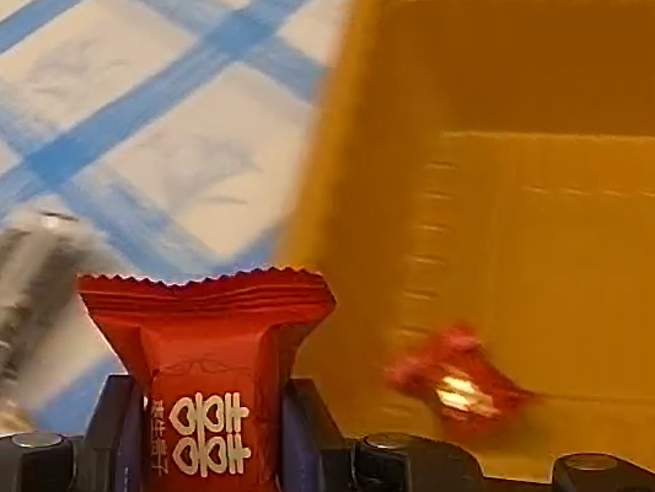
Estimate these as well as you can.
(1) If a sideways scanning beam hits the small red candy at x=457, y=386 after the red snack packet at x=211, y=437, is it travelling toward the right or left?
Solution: right
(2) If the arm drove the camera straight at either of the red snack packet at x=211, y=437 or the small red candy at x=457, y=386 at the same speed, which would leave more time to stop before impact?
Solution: the small red candy
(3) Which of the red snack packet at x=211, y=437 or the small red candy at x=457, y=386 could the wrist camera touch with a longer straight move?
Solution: the small red candy
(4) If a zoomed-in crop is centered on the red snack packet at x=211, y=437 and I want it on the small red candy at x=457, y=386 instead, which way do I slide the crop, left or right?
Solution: right
